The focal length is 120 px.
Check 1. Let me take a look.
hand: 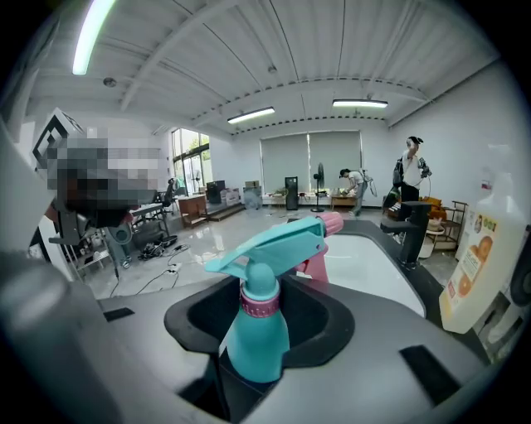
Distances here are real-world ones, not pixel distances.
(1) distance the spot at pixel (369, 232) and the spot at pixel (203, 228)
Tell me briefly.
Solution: I get 3.01 meters.
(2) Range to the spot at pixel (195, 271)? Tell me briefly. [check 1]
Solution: 1.38 meters or so.
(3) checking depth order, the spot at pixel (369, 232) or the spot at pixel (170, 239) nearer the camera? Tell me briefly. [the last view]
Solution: the spot at pixel (369, 232)
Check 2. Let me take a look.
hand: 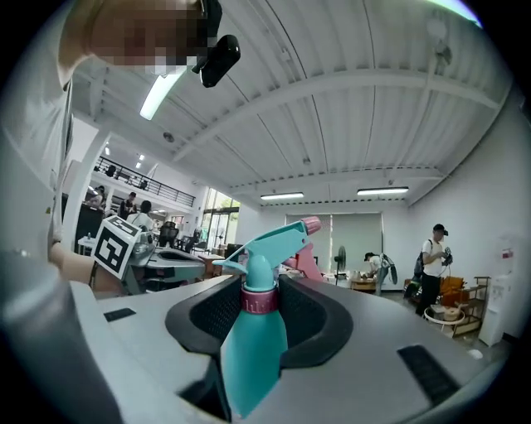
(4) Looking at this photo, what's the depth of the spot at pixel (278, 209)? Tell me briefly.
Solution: Around 4.97 meters.
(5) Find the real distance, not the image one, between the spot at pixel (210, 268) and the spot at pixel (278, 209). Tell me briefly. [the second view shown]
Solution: I get 3.23 meters.
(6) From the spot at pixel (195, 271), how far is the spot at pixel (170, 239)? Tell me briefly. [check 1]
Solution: It comes to 1.14 meters.
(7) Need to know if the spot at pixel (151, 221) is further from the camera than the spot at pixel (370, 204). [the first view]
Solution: No
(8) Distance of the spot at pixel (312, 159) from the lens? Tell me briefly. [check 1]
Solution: It's about 3.79 meters away.
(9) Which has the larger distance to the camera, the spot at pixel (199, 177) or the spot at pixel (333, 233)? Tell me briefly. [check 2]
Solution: That's the spot at pixel (333, 233).
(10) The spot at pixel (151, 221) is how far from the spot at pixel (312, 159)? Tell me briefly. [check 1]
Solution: My estimate is 4.72 meters.
